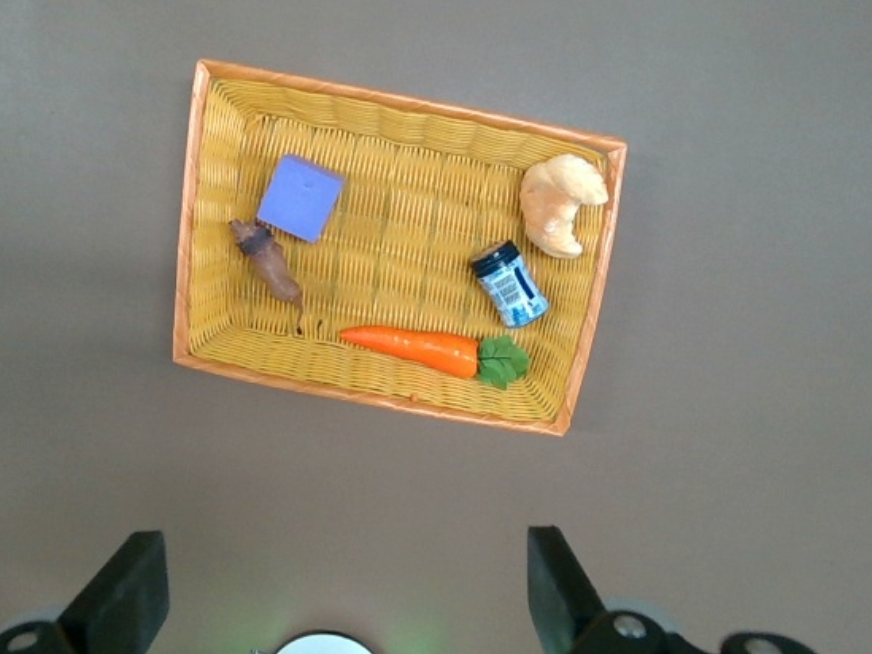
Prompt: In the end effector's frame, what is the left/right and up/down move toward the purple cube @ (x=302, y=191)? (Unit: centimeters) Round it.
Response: left 6 centimeters, up 12 centimeters

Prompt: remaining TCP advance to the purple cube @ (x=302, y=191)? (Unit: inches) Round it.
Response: 16 inches

